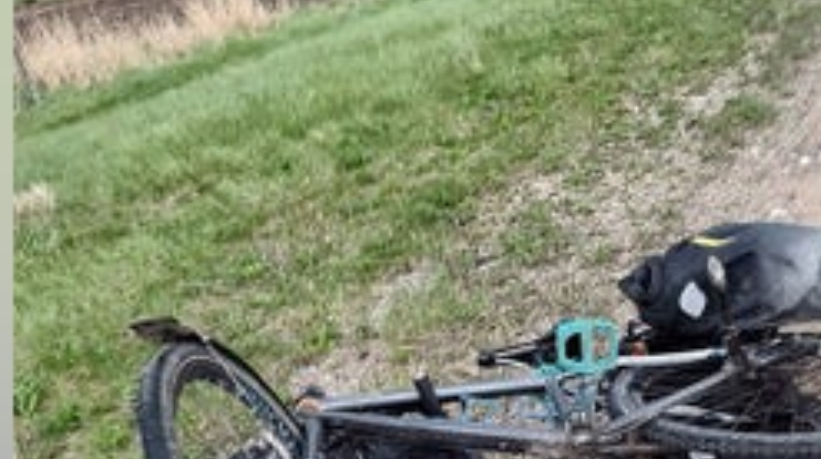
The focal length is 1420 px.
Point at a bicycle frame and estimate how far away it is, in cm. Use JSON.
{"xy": [496, 437], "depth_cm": 243.6}
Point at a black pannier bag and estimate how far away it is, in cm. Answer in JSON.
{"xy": [749, 287], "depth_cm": 257.2}
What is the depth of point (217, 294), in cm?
372.9
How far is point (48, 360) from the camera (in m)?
3.199
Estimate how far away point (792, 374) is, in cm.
263.2
